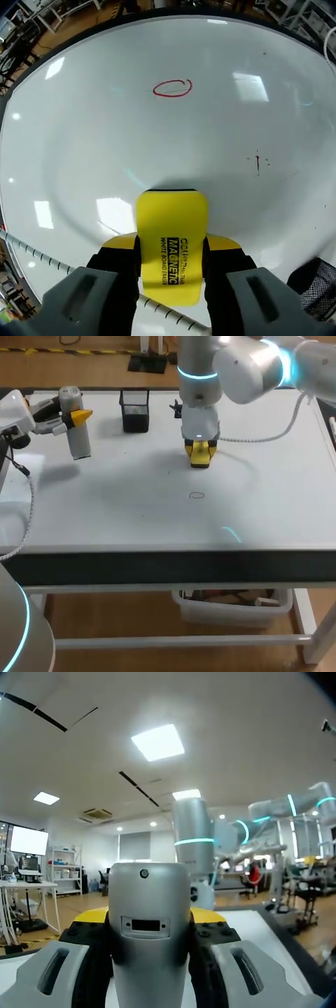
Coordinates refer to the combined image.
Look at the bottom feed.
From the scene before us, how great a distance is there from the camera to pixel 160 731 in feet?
4.945

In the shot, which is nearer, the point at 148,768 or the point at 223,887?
the point at 223,887

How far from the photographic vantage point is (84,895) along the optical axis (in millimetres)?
4106

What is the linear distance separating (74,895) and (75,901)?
0.972 m

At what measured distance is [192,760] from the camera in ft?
7.270

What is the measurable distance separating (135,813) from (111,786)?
1.611 metres

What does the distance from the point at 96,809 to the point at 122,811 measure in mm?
777

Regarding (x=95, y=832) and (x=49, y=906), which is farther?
(x=95, y=832)

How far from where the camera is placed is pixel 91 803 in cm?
343.3

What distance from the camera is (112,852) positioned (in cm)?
620.9

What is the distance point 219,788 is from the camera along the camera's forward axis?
3079 millimetres

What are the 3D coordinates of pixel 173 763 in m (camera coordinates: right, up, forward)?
(0.127, 1.295, 2.301)

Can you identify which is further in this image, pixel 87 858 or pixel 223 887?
pixel 87 858

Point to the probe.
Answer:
(148,931)

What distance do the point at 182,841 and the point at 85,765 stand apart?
254.8 centimetres

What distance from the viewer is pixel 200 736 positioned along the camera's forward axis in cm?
167.9

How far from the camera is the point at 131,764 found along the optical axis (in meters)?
2.230

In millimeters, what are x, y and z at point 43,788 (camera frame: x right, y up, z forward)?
(-2665, 1194, 2244)
